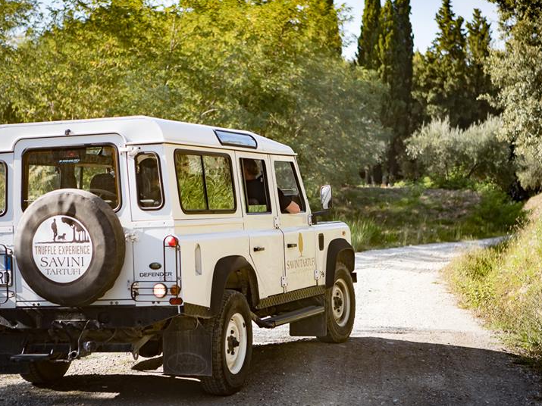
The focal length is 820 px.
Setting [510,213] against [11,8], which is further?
[510,213]

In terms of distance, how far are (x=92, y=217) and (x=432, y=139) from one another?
3653 centimetres

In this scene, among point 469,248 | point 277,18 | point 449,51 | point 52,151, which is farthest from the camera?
point 449,51

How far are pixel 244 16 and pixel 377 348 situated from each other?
15804mm

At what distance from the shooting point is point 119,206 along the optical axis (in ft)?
22.2

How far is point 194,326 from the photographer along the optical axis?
6.87 meters

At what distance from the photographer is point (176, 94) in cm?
2081

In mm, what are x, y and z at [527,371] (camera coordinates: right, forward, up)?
(2599, 8322, -1706)

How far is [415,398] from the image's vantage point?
7065mm

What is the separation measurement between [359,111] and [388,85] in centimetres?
1805

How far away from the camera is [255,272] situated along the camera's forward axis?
7.79 metres

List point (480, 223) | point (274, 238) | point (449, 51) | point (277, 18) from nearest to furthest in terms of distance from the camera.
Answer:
point (274, 238), point (277, 18), point (480, 223), point (449, 51)

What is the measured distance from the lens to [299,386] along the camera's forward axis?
752 cm

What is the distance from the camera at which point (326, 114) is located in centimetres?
2655

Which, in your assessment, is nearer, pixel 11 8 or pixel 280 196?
pixel 280 196

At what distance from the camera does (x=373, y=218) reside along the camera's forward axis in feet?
103

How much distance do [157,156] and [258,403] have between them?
2240 millimetres

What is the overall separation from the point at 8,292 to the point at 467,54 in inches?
1944

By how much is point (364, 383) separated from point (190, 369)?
178 centimetres

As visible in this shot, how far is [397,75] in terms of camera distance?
50.7m

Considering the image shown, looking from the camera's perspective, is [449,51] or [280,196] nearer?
[280,196]

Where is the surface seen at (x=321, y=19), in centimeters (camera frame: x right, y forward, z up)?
(161, 2631, 592)

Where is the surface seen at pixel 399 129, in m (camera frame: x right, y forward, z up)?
(7.88, 50.39, 4.55)
